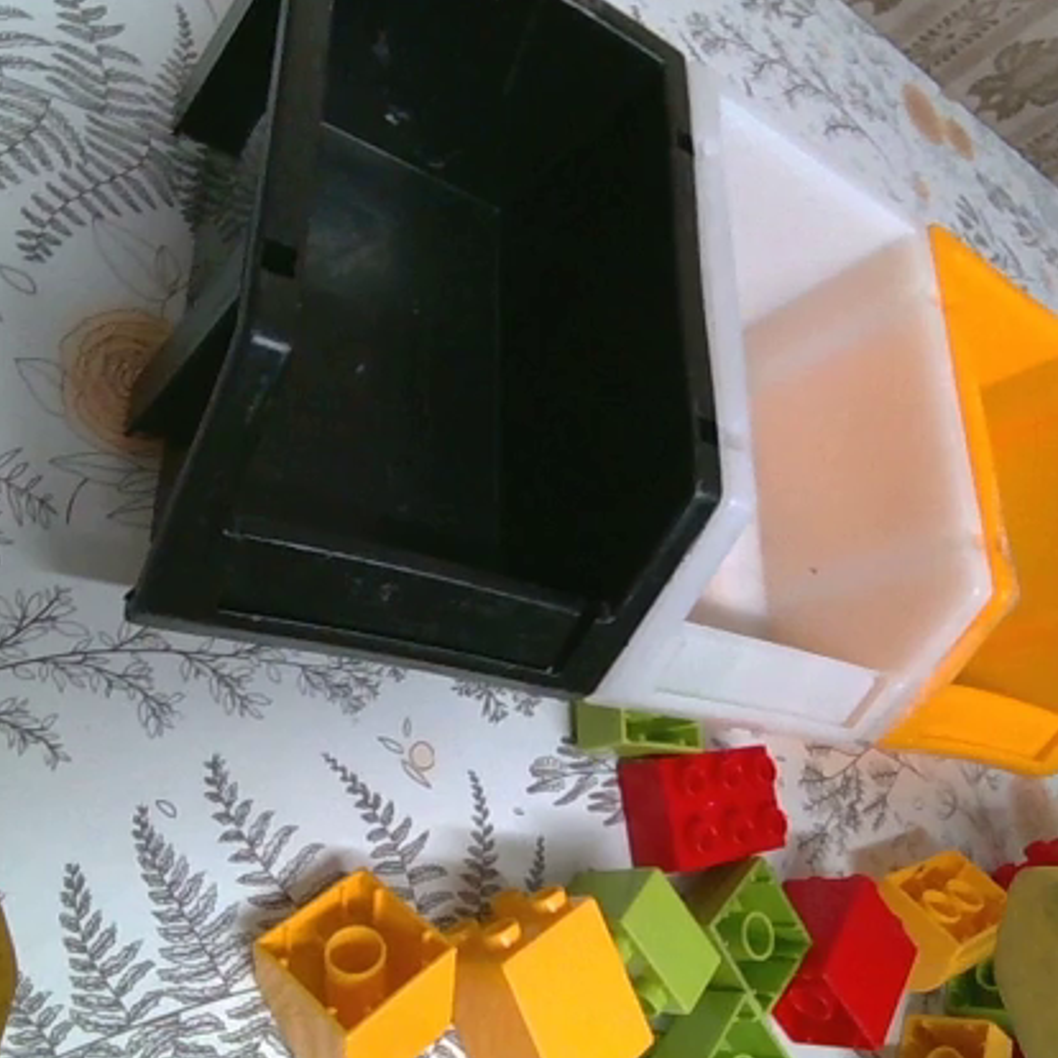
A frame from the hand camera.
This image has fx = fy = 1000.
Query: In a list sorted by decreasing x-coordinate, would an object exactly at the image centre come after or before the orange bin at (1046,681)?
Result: after
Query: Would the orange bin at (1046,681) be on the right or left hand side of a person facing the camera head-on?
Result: left
